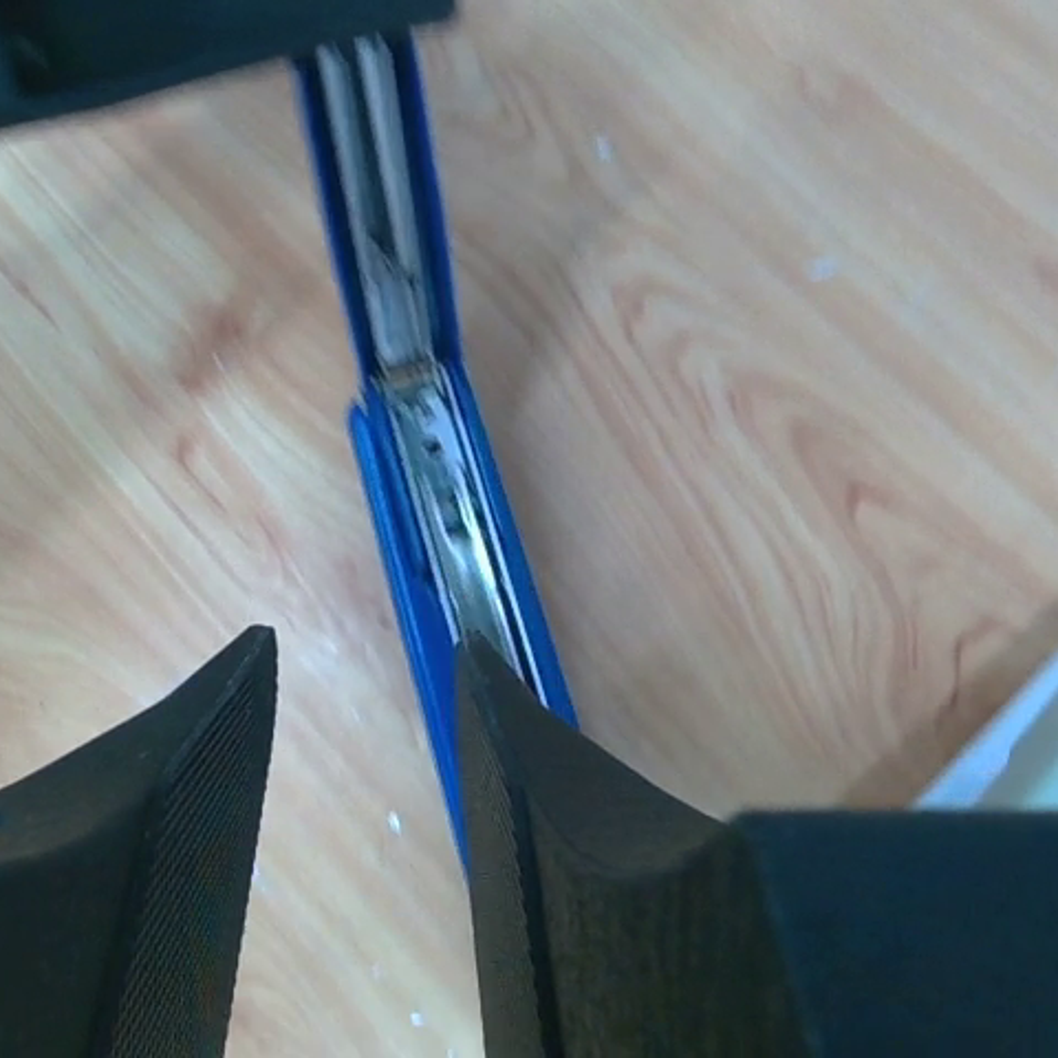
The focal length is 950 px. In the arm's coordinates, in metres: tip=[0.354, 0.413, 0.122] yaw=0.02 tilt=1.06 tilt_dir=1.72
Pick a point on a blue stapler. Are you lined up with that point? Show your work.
Blue stapler: pixel (452, 552)
Going straight down, the gripper lands at: (464, 667)
Gap right in the image ≈ 0.003 m
Gap up in the image ≈ 0.024 m
Image right, in the arm's axes = (cos(yaw), sin(yaw)) = (cos(0.02), sin(0.02)) = (1.000, 0.020)
Image up, in the arm's axes = (-sin(yaw), cos(yaw)) = (-0.020, 1.000)
Move = gap right · image right + gap up · image up = 0.003 · (1.000, 0.020) + 0.024 · (-0.020, 1.000) = (0.003, 0.024) m
Goal = tip + move = (0.354, 0.413) + (0.003, 0.024) = (0.357, 0.437) m
Distance to move = √(0.003² + 0.024²) = 0.024 m
Lined up (within 0.02 m)? 0.024 ≥ 0.02, so no
